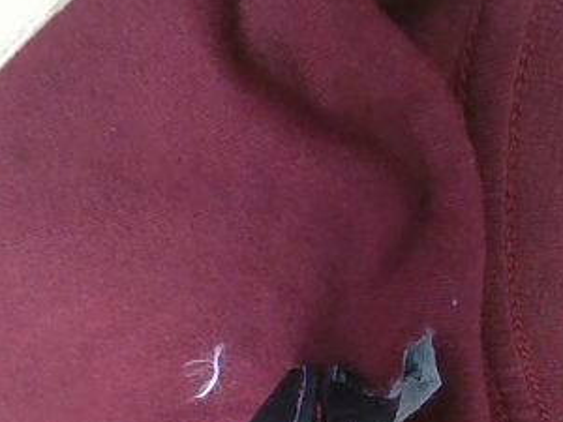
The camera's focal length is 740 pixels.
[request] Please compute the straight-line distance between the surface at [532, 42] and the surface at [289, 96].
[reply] 1.5 inches or so.
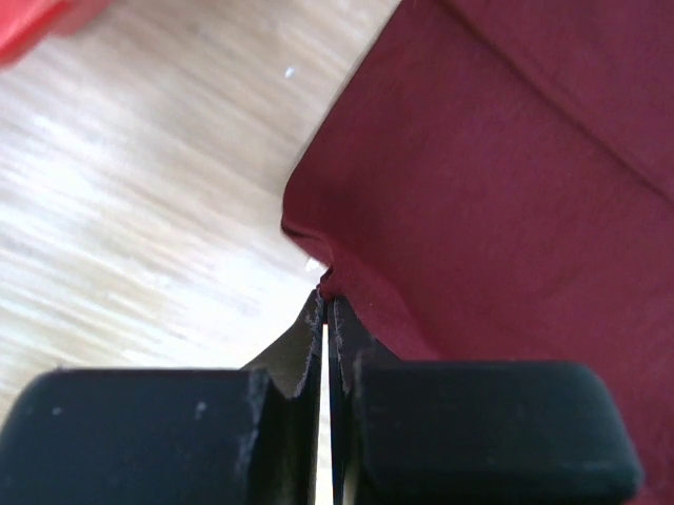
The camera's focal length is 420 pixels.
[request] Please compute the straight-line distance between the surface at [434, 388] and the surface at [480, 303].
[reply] 9.7 inches or so.
